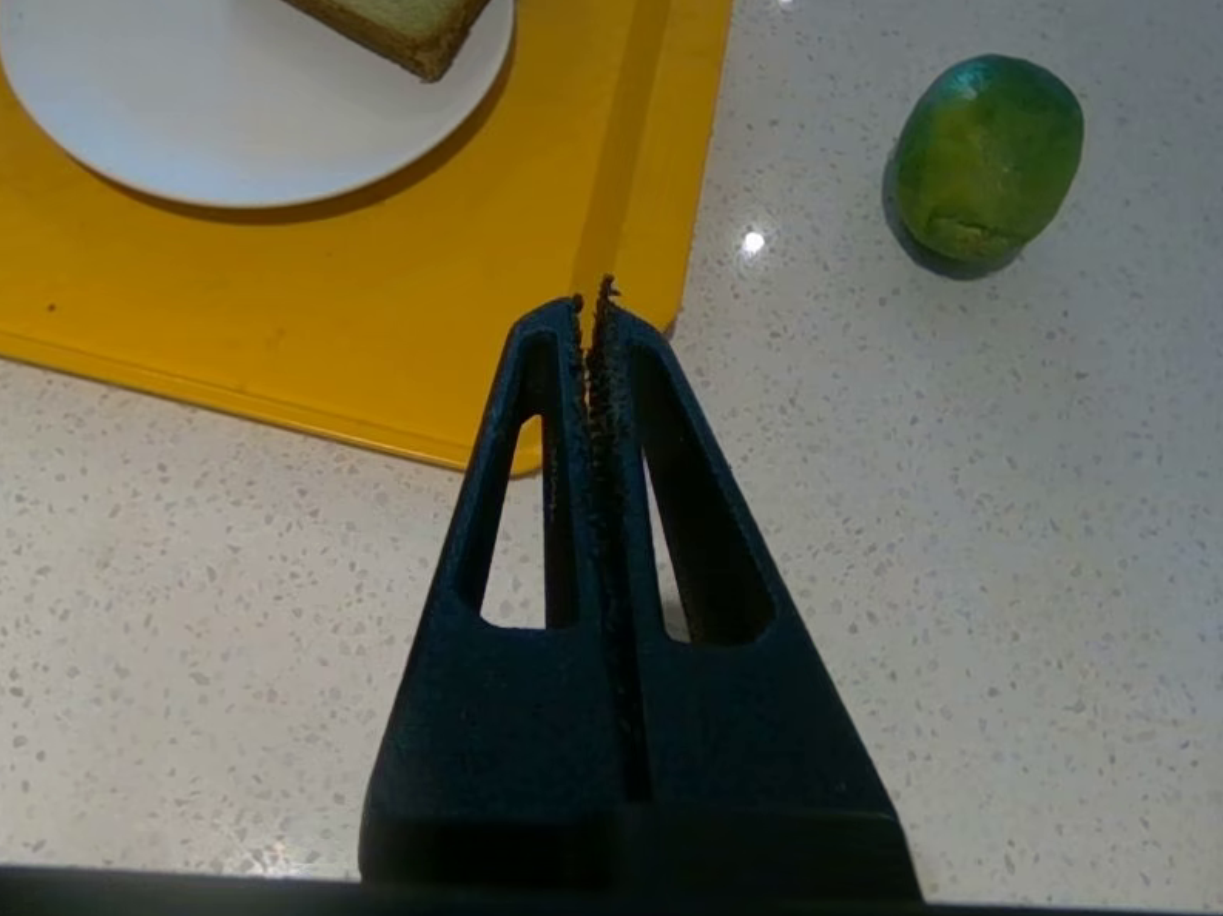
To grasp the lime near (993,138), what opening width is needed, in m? roughly 0.059 m
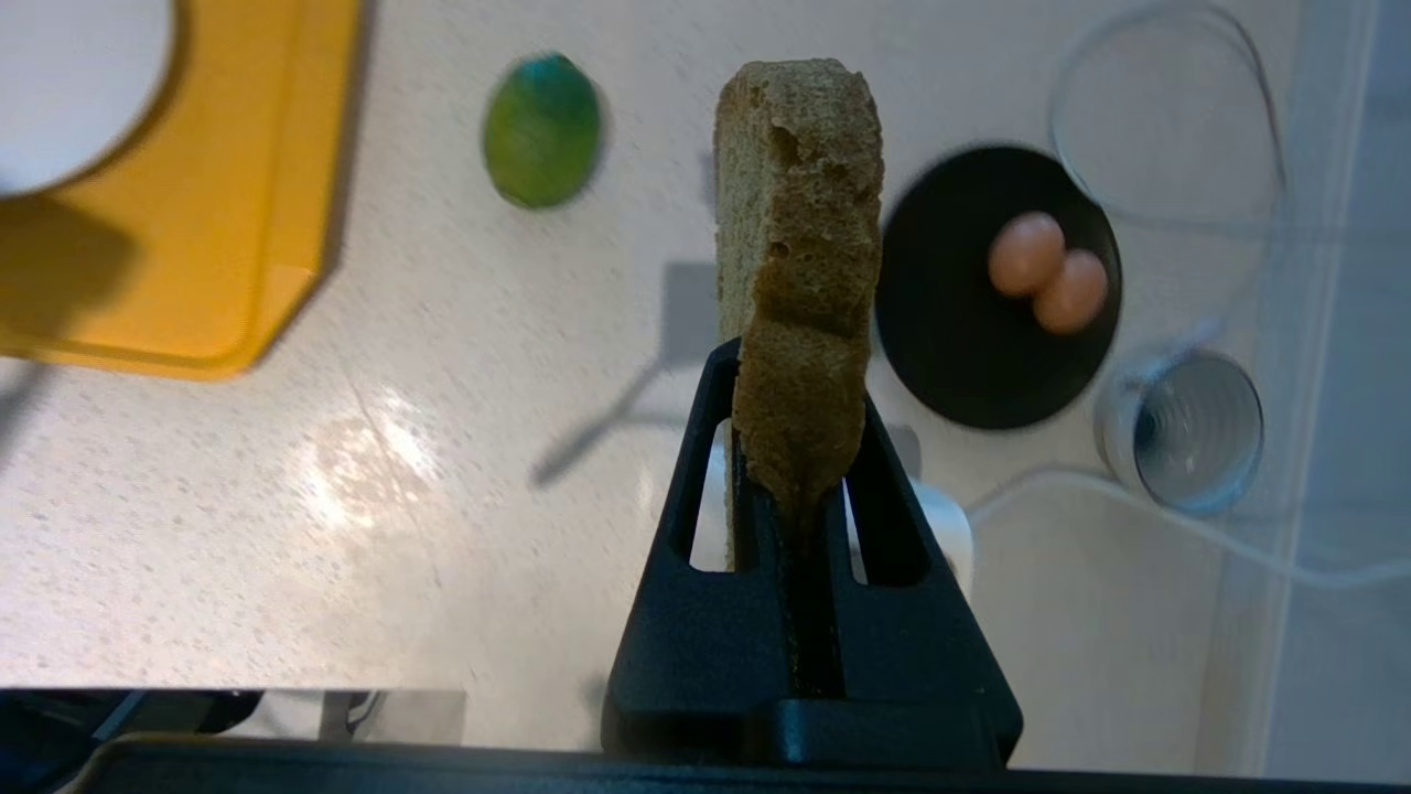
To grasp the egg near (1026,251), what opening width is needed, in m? roughly 0.045 m
